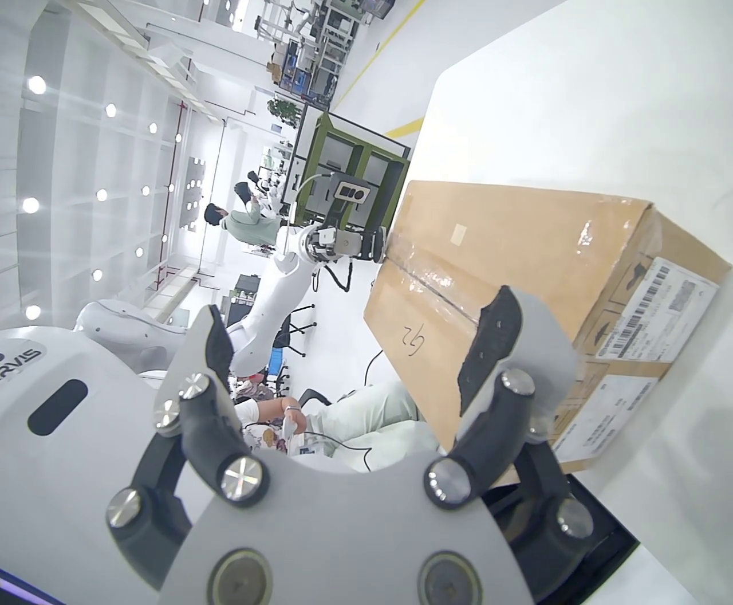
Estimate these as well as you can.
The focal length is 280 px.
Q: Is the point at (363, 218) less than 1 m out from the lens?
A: no
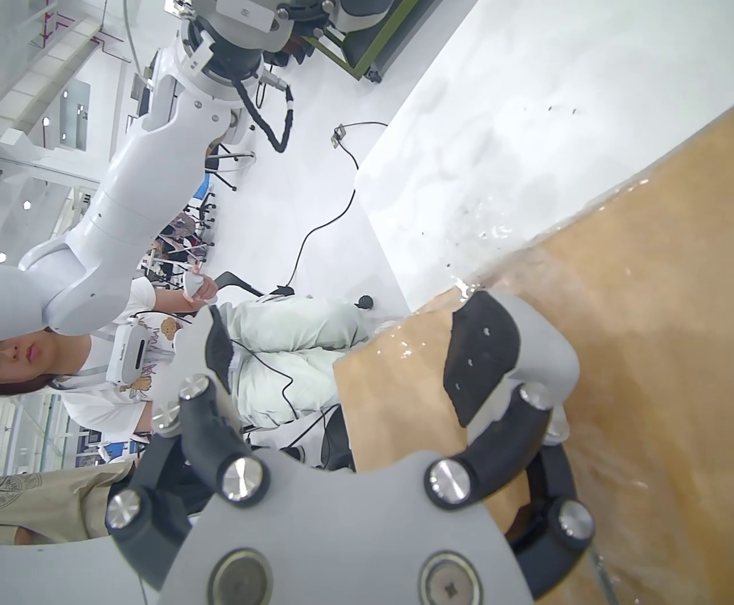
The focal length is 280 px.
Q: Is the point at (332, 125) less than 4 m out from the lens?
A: yes
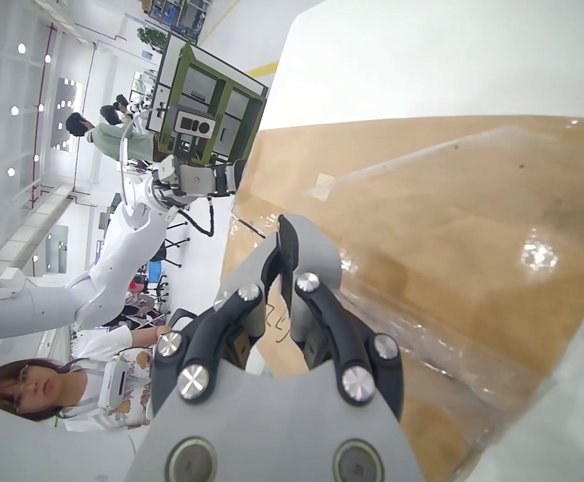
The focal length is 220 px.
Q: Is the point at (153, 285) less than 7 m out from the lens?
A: yes
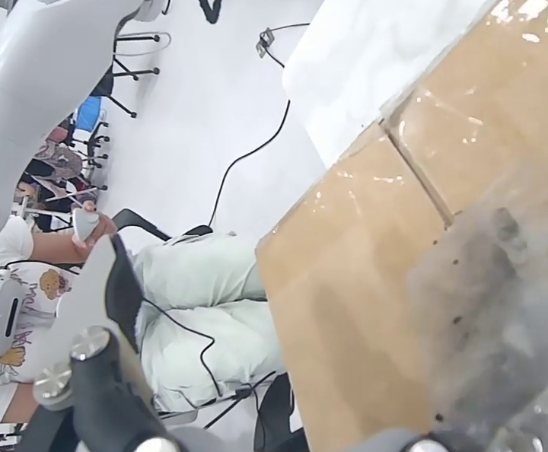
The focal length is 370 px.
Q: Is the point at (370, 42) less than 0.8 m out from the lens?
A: yes
